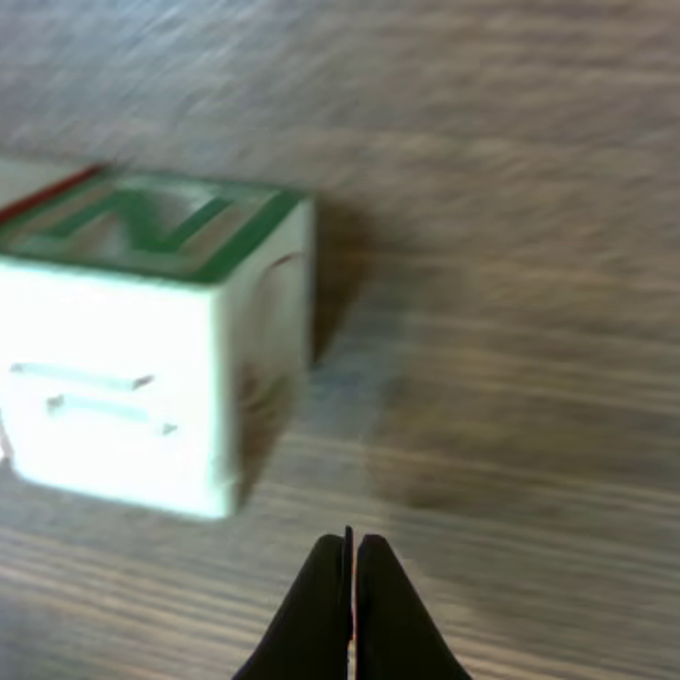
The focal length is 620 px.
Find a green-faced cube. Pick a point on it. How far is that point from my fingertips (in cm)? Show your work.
Where the fingertips would meet: at (351, 563), depth ≈ 9.5 cm
Green-faced cube: at (135, 289), depth ≈ 5.7 cm
Ahead = object depth - fingertip depth = 5.7 - 9.5 = -3.8 cm
Right of the fingertips ≈ -2.0 cm
Down from the fingertips ≈ -3.9 cm
Distance = √(ahead² + right² + down²) = √((-3.8)² + (-2.0)² + (-3.9)²) = 5.8 cm
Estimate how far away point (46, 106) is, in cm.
8.0
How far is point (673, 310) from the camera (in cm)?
7.5
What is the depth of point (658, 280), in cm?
7.4
